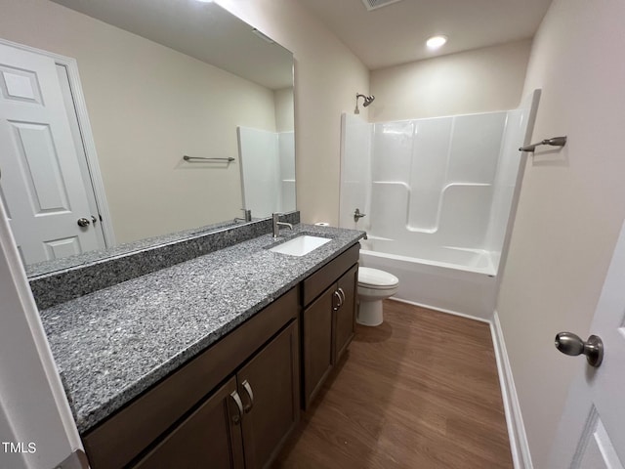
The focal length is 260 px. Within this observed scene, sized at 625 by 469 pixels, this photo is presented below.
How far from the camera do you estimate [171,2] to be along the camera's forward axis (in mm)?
1109

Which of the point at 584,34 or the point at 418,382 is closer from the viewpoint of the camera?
the point at 584,34

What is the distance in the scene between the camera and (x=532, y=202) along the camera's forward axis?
5.13 feet

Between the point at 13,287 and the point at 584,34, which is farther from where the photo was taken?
the point at 584,34

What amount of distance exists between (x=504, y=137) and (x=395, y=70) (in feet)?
4.30

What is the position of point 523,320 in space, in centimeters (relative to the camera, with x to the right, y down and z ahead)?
(115, 47, 142)

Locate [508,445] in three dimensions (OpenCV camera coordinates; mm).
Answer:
(958, 1030, 1273)

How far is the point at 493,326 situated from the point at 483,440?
1.07m

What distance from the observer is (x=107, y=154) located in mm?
949

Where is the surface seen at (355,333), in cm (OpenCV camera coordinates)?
(34, 78, 205)

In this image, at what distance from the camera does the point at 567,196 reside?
1.05 meters

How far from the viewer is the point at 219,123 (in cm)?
135

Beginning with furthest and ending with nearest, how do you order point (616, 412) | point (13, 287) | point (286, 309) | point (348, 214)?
point (348, 214), point (286, 309), point (616, 412), point (13, 287)

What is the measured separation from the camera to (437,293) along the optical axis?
7.84ft

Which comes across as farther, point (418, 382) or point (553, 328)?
point (418, 382)

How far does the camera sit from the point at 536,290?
50.4 inches

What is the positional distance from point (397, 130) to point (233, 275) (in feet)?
8.78

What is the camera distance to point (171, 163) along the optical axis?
116cm

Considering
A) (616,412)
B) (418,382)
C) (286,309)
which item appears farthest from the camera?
(418,382)

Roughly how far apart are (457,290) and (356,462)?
5.37 feet

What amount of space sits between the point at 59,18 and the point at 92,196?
550 millimetres

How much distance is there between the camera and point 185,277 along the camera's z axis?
1.05 metres

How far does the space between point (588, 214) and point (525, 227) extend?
2.88 feet
